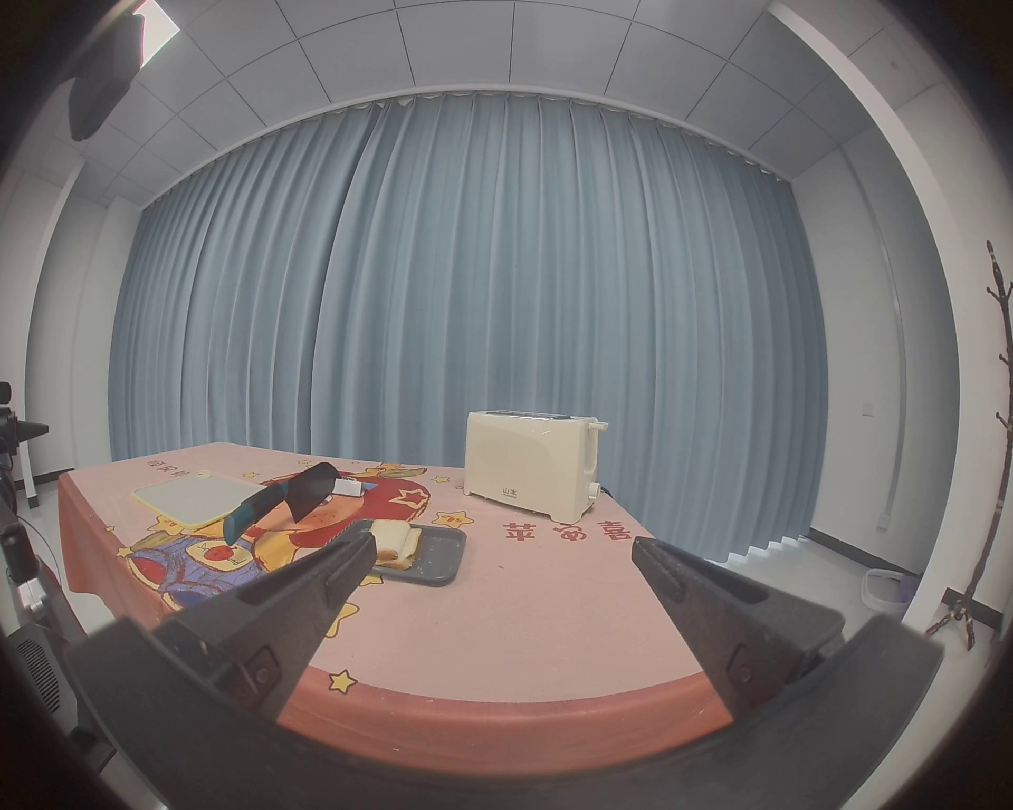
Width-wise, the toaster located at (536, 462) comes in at 156 millimetres.
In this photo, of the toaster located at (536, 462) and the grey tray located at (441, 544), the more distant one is the toaster.
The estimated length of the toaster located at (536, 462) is 231 millimetres.
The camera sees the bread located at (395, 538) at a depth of 282 millimetres.
